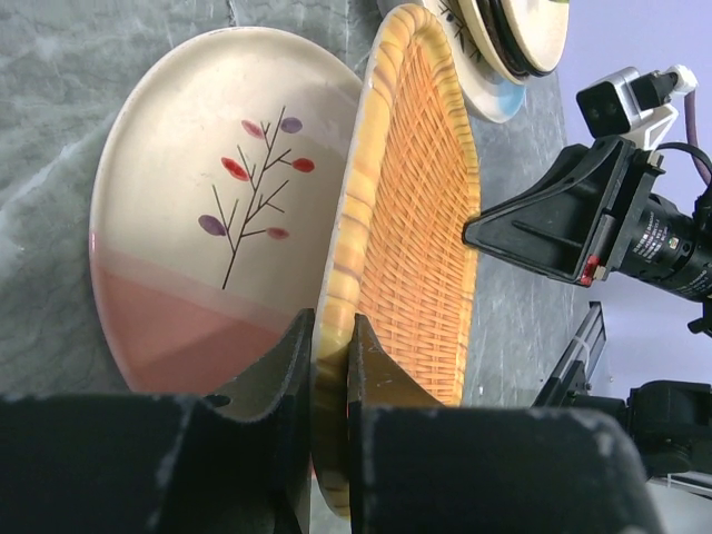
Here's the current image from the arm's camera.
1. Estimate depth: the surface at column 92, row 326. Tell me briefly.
It's about 0.145 m away.
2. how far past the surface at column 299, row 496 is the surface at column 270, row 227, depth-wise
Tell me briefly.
Estimated 0.133 m.
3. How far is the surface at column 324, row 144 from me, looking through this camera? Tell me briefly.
It's 0.227 m away.
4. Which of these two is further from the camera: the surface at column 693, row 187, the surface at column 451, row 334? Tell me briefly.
The surface at column 693, row 187 is the farther one.
